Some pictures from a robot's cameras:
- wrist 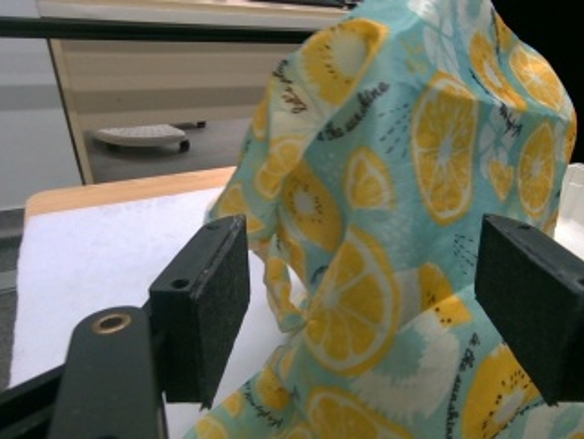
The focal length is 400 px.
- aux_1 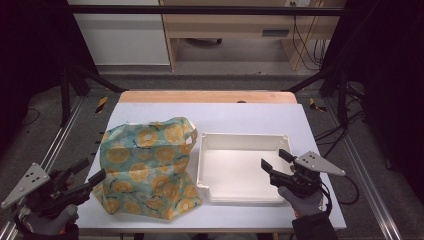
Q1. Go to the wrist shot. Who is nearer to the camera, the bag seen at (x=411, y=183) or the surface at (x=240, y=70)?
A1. Checking the bag seen at (x=411, y=183) against the surface at (x=240, y=70), the one with less depth is the bag seen at (x=411, y=183).

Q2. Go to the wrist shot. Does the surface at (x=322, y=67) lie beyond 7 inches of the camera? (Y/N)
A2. N

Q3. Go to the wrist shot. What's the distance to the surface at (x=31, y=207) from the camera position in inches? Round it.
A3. Measured from the camera, the surface at (x=31, y=207) is 20 inches away.

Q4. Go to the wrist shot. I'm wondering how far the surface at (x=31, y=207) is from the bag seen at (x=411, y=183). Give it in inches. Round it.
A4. The vector from the bag seen at (x=411, y=183) to the surface at (x=31, y=207) has a length of 21 inches.

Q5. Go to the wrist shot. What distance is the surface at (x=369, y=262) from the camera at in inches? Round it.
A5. The depth at the surface at (x=369, y=262) is 4 inches.

